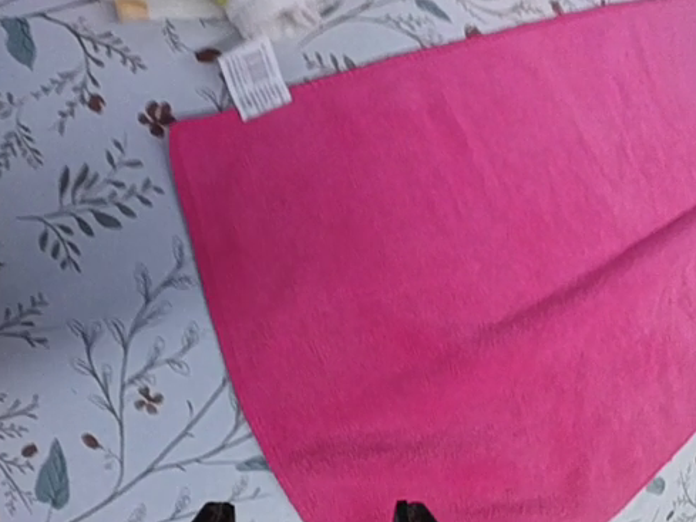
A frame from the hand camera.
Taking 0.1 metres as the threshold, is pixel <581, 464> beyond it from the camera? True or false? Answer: true
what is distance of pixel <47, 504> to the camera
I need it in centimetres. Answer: In this image, the depth of pixel <47, 504> is roughly 16.8 centimetres.
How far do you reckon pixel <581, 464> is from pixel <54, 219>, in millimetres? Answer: Taking depth into account, pixel <581, 464> and pixel <54, 219> are 294 millimetres apart.
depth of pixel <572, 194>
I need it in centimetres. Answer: In camera coordinates, pixel <572, 194> has a depth of 24.9 centimetres.
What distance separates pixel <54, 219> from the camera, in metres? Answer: Relative to the camera, pixel <54, 219> sits at a depth of 0.184 metres.
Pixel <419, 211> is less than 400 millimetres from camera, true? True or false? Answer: true
